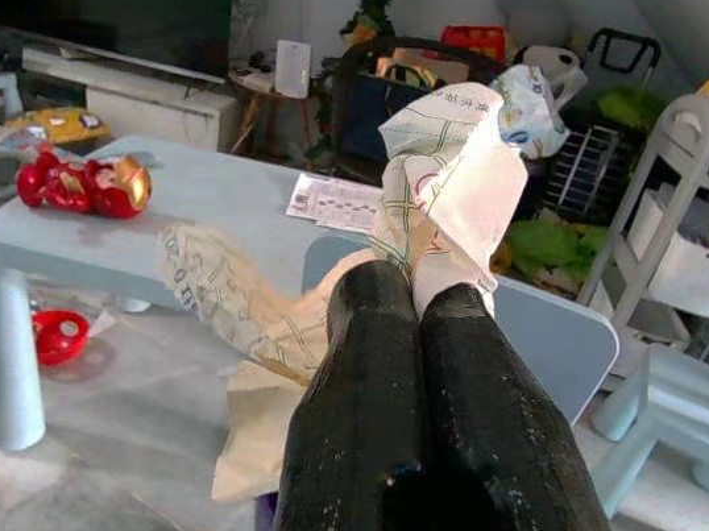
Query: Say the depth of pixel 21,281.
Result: 87.6 centimeters
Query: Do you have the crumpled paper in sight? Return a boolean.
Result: true
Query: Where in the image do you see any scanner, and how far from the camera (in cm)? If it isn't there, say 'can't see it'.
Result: can't see it
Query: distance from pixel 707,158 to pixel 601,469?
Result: 71.5 centimeters
